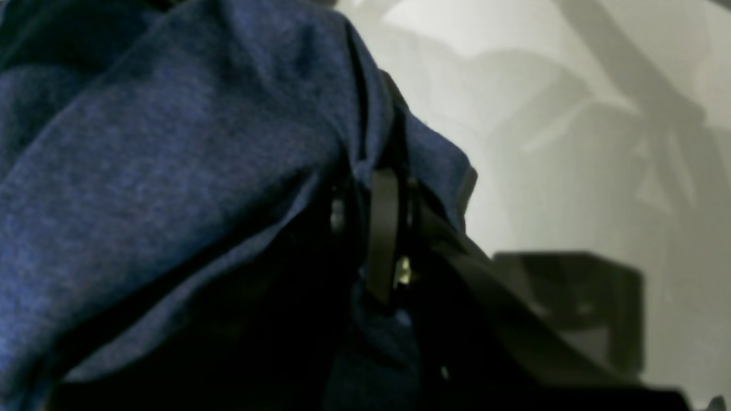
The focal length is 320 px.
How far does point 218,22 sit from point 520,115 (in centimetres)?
10.2

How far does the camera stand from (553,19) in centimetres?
9.9

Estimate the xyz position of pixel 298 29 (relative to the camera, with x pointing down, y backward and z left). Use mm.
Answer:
(-56, -104, 21)

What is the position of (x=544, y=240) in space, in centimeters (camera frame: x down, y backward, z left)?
(1.1, -9.9, -5.6)

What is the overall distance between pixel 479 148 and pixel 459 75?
0.083ft

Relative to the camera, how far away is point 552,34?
9.8 centimetres

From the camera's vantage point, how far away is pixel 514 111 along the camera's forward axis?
0.102 meters

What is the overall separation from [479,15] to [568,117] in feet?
0.143

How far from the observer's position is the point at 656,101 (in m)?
0.091

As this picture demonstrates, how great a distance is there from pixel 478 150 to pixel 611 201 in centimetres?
4.2

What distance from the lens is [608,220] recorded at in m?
0.094

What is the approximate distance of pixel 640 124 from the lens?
0.092 meters

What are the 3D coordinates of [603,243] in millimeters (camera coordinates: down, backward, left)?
(11, -94, -72)

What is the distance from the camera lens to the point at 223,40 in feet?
0.353

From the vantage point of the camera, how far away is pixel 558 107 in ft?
0.321

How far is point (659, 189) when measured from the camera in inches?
3.55

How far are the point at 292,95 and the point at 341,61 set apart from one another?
0.019m

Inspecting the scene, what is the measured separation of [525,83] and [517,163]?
0.025m
